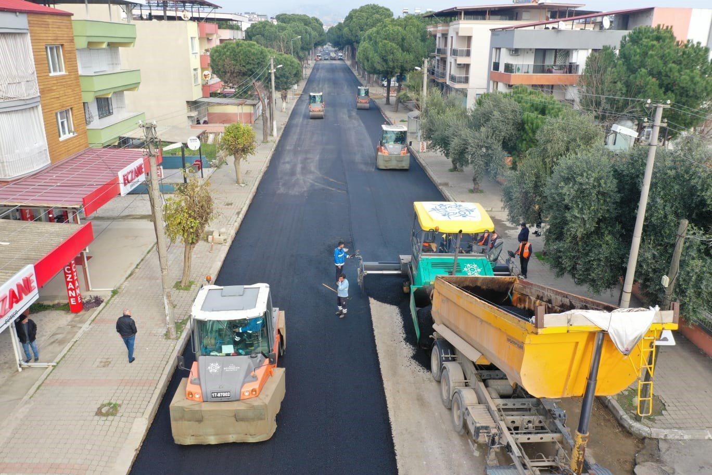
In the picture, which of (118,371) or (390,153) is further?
(390,153)

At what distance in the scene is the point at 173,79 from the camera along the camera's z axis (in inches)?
1534

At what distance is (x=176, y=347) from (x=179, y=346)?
0.07 meters

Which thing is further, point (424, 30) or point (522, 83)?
point (424, 30)

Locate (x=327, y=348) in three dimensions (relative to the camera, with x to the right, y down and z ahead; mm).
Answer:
(-692, 2650, 13078)

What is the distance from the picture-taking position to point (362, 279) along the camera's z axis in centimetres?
1585

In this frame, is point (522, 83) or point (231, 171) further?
point (522, 83)

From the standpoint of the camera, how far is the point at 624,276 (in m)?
12.7

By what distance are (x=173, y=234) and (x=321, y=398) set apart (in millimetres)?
7211

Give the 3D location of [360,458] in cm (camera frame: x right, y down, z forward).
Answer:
(8, 382, 946)

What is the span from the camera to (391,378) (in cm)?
1189

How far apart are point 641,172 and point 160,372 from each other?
38.1ft

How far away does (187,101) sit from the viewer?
39.5m

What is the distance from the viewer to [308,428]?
1018 centimetres

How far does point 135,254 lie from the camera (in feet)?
61.2

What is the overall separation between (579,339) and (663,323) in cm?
116

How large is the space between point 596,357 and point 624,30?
3734 centimetres

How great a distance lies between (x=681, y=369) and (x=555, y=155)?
301 inches

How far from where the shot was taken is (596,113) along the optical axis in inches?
1113

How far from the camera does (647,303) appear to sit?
1283 centimetres

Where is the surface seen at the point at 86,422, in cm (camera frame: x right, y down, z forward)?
(-503, 345, 1018)

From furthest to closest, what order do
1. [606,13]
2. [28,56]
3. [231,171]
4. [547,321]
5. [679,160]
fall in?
[606,13]
[231,171]
[28,56]
[679,160]
[547,321]

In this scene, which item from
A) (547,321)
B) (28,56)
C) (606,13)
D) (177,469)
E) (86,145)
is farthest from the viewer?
(606,13)
